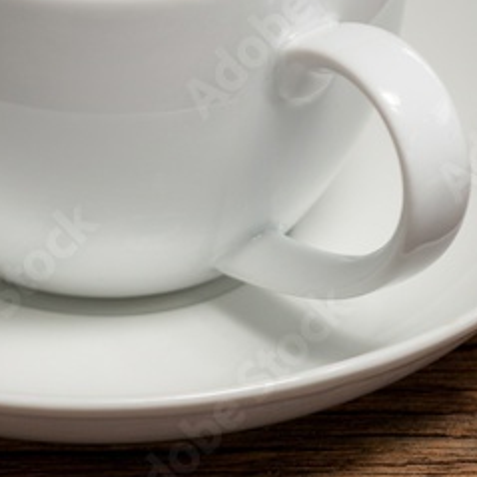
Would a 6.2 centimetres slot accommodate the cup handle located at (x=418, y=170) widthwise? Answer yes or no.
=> Yes.
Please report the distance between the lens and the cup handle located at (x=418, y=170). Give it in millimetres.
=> 432 millimetres.
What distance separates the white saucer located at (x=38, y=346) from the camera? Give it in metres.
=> 0.460 metres.
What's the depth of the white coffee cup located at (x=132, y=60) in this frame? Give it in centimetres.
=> 43.3 centimetres.
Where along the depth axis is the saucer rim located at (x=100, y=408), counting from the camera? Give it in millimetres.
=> 422 millimetres.
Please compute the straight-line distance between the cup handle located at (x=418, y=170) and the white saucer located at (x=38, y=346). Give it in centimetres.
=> 6.3 centimetres.
